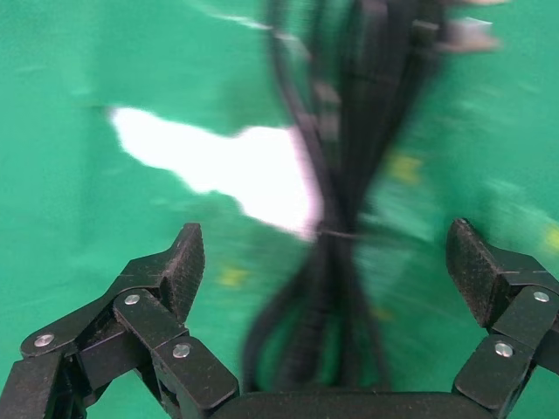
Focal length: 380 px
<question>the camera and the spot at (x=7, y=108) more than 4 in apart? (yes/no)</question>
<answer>Yes</answer>
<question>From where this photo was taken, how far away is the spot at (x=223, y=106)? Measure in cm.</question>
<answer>16.7 cm</answer>
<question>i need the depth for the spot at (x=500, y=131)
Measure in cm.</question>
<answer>14.2 cm</answer>
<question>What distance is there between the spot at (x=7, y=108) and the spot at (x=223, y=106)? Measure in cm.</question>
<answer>11.1 cm</answer>
